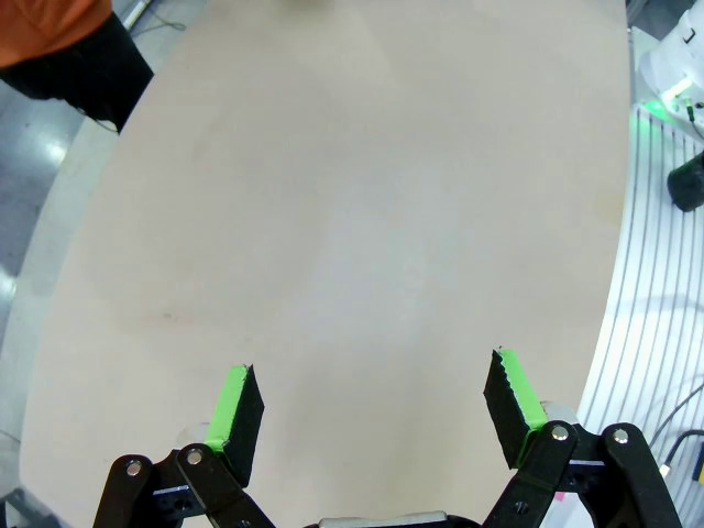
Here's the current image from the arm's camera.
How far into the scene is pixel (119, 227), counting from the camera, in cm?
41.0 centimeters.
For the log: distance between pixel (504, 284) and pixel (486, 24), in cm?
34.3 centimeters.
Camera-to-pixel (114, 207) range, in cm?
41.5 centimeters.
